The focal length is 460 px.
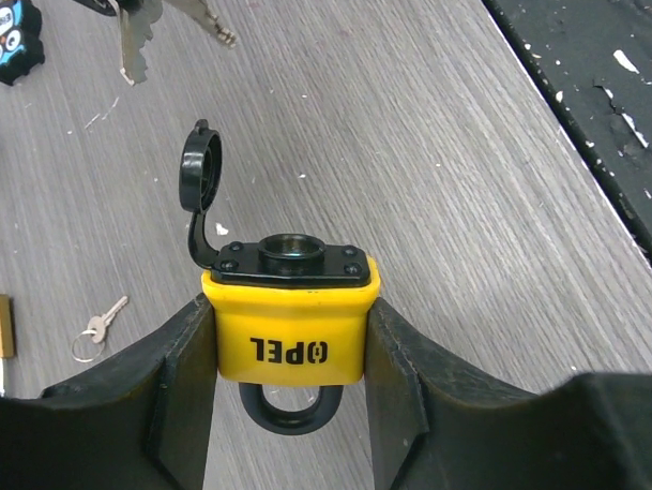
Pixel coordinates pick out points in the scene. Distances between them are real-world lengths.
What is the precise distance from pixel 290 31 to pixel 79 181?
19.6 centimetres

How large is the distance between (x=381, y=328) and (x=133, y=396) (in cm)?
6.3

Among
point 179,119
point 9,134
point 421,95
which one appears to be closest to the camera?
point 421,95

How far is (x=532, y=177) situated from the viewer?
0.230 m

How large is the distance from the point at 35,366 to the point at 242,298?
30.7cm

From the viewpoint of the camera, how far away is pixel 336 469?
0.812 feet

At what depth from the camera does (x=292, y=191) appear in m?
0.277

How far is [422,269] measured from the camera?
24.4cm

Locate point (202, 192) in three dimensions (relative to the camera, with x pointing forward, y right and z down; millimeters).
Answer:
(118, -32, -14)

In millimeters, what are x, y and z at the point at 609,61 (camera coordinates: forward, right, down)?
(223, 132, -85)

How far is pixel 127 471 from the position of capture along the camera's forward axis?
64 millimetres

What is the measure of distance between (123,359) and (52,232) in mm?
316

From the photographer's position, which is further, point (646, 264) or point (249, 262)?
point (646, 264)

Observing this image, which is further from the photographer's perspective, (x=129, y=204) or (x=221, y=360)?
(x=129, y=204)

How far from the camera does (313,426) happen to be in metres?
0.150

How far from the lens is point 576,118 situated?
22.6cm

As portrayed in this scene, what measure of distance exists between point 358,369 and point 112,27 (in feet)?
1.141

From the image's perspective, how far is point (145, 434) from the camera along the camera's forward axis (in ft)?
0.233

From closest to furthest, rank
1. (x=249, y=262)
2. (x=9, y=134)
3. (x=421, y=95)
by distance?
(x=249, y=262) → (x=421, y=95) → (x=9, y=134)

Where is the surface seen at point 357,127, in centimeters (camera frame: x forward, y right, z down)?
(26.7, 1.7, -6.7)

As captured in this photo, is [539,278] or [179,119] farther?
[179,119]

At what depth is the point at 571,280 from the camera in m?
0.219

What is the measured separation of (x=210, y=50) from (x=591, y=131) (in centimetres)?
23.6
